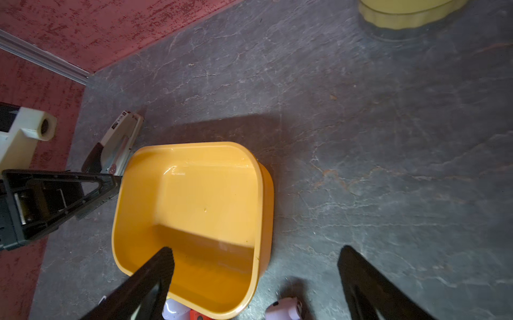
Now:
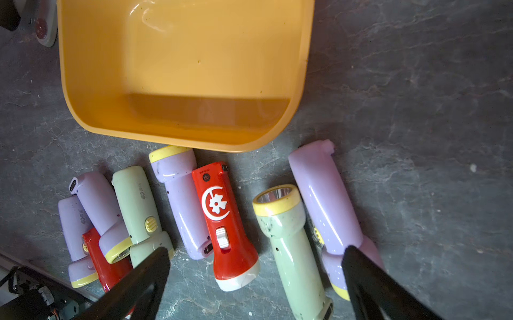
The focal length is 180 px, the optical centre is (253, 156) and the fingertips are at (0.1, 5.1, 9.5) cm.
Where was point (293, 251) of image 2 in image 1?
out of view
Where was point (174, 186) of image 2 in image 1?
out of view
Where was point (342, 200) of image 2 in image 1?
out of view
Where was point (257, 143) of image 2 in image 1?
[235, 312]
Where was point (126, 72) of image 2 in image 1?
[157, 208]
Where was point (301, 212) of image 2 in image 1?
out of view
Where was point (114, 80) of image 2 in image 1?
[147, 217]
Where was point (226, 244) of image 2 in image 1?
out of view
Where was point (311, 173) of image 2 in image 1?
out of view
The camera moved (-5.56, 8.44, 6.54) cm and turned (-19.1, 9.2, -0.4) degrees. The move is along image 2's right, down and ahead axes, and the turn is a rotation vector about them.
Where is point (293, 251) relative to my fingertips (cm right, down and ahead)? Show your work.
Same point in image 1: out of view, so can't triangulate
Estimated depth ≈ 16.1 cm
Right of the camera ≈ 3.6 cm
Down from the camera ≈ 7.9 cm
From the fingertips = (right, down, depth) − fingertips = (3.6, 7.9, 16.1) − (0.1, 5.1, 9.5) = (3.5, 2.8, 6.6) cm
Is that point where the fingertips would close? no
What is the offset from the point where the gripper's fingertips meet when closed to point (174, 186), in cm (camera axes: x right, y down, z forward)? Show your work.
Same point in image 1: out of view, so can't triangulate
Estimated depth ≈ 19.0 cm
Right of the camera ≈ -8.3 cm
Down from the camera ≈ 2.9 cm
From the fingertips = (right, down, depth) − fingertips = (-8.3, 2.9, 19.0) − (0.1, 5.1, 9.5) = (-8.4, -2.2, 9.5) cm
Is that point where the fingertips would close? no
